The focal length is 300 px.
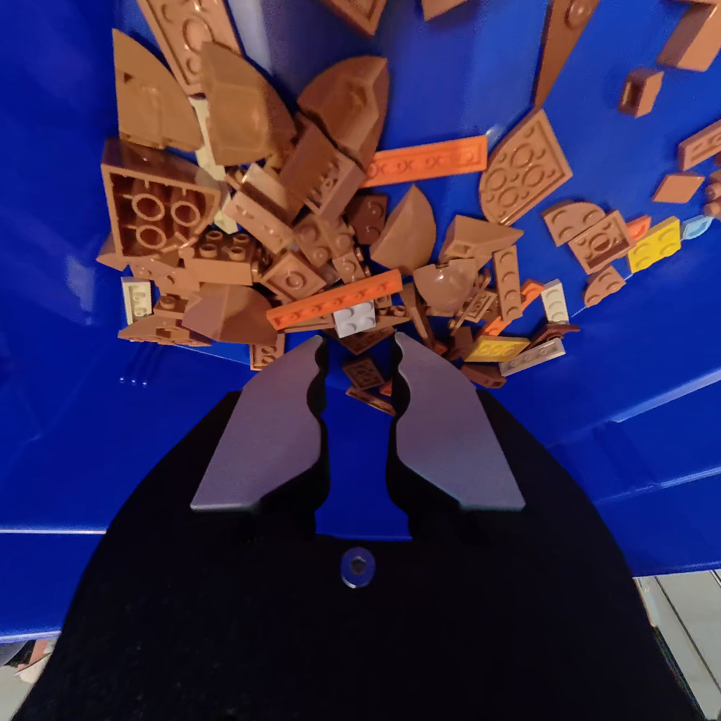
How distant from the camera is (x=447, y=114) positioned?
82 mm

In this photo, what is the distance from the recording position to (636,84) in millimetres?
78

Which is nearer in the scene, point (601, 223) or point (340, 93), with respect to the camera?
point (340, 93)

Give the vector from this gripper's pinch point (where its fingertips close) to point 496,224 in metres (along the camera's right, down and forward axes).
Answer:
(0.046, -0.036, -0.043)

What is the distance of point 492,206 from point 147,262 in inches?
4.38

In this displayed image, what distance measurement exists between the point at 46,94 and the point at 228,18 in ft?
0.131

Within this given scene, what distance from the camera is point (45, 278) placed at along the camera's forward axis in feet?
0.275

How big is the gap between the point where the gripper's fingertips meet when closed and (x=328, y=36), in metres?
0.099

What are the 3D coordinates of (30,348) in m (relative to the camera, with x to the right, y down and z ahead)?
(-0.097, -0.004, 0.089)

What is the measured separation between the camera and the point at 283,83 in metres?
0.075

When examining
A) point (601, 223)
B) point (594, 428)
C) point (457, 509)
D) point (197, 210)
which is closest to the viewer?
point (457, 509)

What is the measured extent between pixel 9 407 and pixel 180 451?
6.2 centimetres

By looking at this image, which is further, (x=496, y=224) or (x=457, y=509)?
(x=496, y=224)

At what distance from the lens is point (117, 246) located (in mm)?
82

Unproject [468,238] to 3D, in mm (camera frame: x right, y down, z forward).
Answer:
(36, -40, 100)

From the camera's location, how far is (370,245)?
4.21 inches

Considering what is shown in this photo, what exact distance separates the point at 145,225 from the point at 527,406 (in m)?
0.167

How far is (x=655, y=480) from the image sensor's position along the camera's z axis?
0.109 meters

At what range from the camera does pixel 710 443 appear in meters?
0.102

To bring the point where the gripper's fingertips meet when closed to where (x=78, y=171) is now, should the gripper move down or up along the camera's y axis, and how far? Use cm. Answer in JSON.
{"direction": "up", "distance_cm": 3.8}

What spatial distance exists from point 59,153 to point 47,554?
112 mm

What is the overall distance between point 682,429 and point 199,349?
0.658ft

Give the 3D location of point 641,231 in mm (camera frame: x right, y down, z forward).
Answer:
(105, -48, 113)

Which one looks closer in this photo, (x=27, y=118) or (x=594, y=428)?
(x=27, y=118)

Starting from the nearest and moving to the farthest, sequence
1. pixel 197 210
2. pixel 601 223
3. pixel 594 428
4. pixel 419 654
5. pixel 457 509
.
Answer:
pixel 419 654 < pixel 457 509 < pixel 197 210 < pixel 601 223 < pixel 594 428

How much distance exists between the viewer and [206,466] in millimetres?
71

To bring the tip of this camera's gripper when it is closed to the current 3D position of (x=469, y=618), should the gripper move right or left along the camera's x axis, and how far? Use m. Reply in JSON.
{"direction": "right", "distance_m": 0.017}
